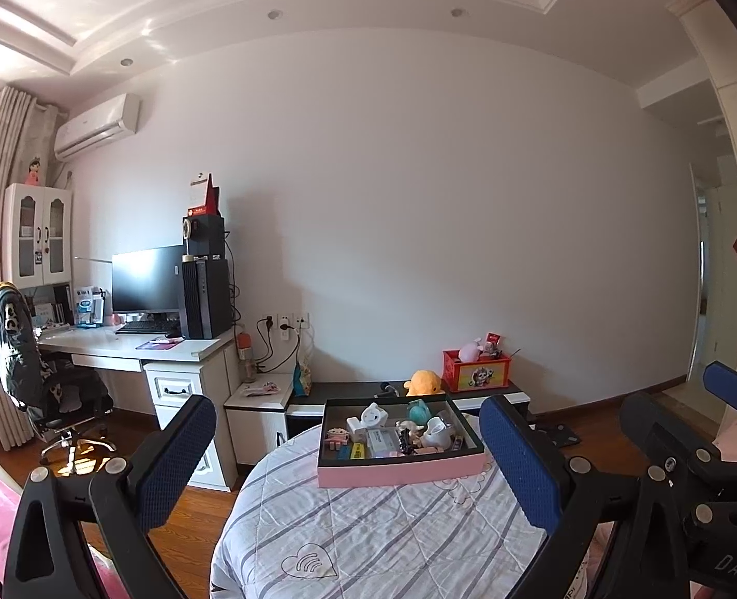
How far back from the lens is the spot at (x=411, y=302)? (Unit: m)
About 1.683 metres
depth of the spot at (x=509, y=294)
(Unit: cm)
About 170.9 centimetres
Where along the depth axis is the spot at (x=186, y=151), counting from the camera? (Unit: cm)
About 154.1 centimetres
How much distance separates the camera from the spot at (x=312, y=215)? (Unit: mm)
About 1619 millimetres
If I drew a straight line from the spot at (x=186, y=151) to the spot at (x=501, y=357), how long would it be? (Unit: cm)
About 215.9 centimetres
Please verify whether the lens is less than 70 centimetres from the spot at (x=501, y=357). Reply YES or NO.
NO
